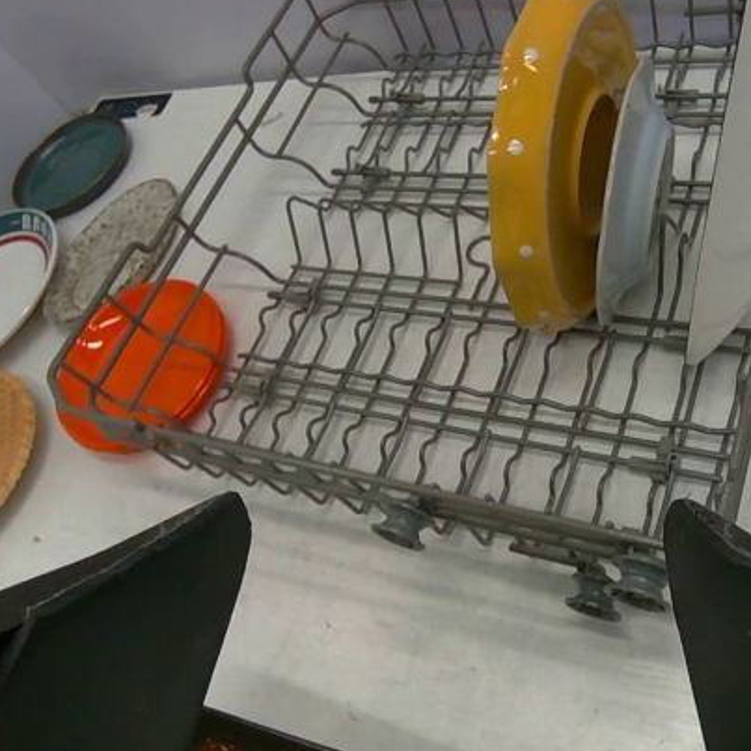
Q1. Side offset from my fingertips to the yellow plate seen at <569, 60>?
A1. right 1.7 inches

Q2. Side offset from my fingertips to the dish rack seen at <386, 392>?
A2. left 2.5 inches

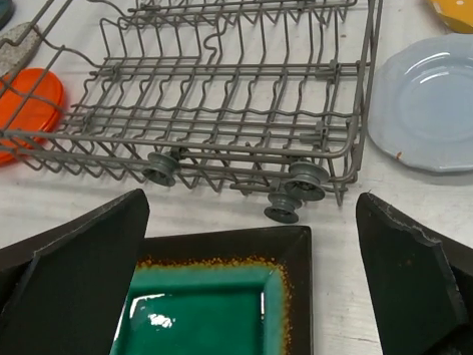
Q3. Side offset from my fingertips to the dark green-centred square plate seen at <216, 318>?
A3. left 1.3 inches

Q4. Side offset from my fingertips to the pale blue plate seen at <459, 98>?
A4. right 7.3 inches

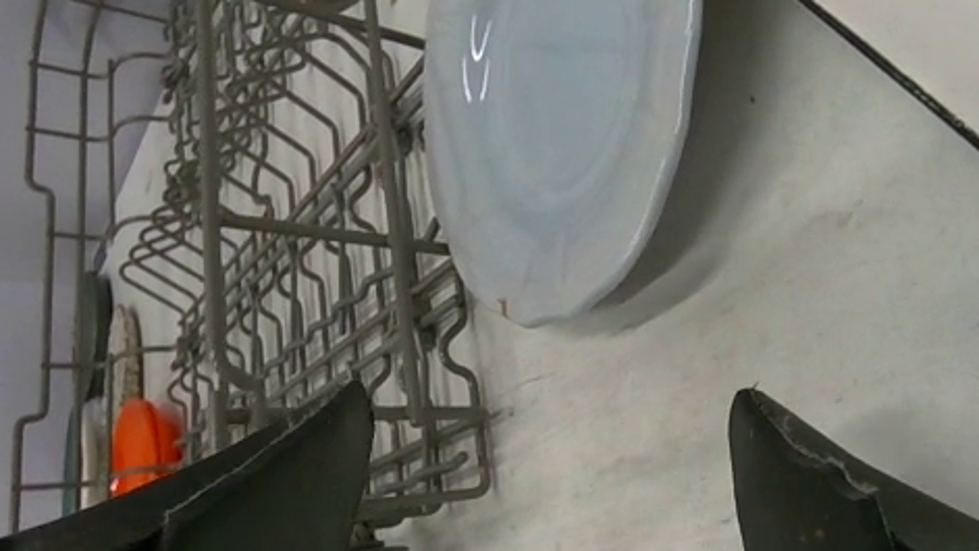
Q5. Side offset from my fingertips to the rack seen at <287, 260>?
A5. left 5.8 inches

